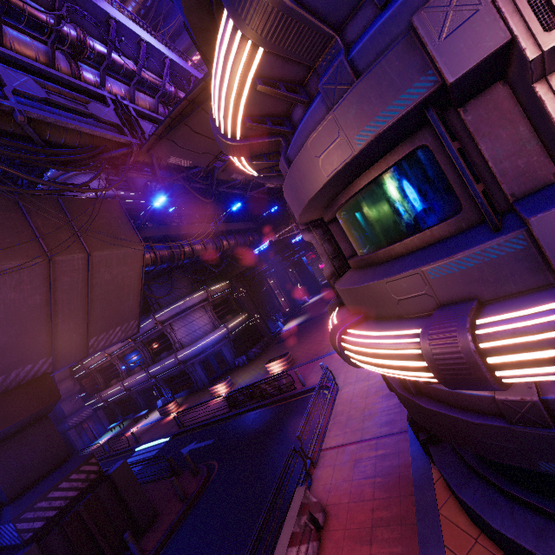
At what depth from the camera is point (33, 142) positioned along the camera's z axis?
30.6ft

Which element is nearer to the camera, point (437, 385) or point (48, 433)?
point (437, 385)

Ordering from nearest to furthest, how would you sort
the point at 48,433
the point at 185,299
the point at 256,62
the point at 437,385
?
the point at 256,62, the point at 437,385, the point at 48,433, the point at 185,299

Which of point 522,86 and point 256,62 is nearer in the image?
point 522,86

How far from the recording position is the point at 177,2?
571cm

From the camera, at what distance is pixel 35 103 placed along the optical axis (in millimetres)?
9109

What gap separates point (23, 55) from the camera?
9.45 m

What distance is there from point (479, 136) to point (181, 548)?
1361 cm

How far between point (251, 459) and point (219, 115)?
13.1m

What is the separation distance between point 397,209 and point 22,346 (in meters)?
13.1

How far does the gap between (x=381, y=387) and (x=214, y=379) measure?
2186 centimetres

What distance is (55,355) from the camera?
11.4 m

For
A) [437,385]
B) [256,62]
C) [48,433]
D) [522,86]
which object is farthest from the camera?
[48,433]

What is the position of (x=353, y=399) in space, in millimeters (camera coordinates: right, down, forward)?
(3290, 5282, 12031)

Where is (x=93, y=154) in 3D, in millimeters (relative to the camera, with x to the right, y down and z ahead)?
(-6926, -4612, 10430)

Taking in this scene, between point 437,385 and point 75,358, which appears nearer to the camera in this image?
point 437,385

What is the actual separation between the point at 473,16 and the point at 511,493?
6833 mm

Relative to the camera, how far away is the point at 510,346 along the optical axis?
2.62 metres

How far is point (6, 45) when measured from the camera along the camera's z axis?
29.6ft

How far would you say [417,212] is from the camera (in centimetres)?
405

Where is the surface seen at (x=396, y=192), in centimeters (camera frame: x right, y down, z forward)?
(178, -127, 415)

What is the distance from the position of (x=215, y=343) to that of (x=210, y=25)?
26.8 meters

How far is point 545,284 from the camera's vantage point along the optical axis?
2848mm
